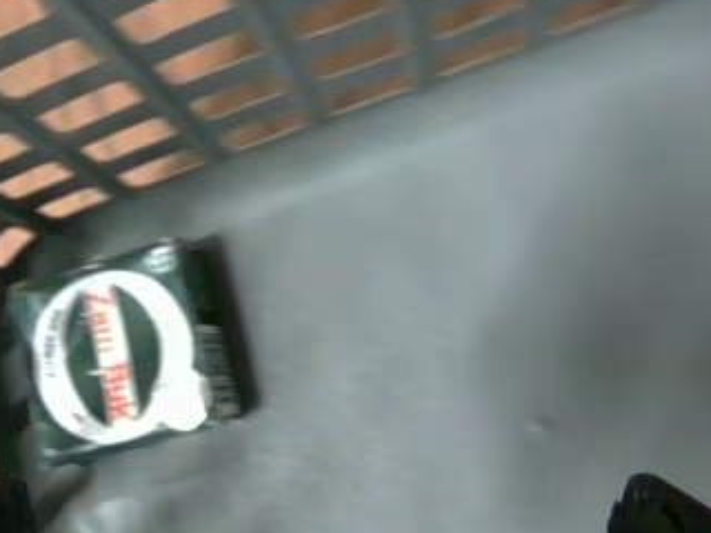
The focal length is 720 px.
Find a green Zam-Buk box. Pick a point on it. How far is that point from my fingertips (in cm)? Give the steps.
Where the fingertips would meet: pixel (309, 519), depth: about 9.5 cm
Green Zam-Buk box: pixel (116, 320), depth: about 23.6 cm
Ahead = object depth - fingertip depth = 23.6 - 9.5 = 14.1 cm
Right of the fingertips: about -6.4 cm
Down from the fingertips: about -1.5 cm
Distance = sqrt(ahead^2 + right^2 + down^2) = sqrt(14.1^2 + (-6.4)^2 + (-1.5)^2) = 15.6 cm
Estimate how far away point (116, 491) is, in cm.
24.9
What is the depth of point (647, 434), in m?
0.217
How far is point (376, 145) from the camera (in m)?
0.248
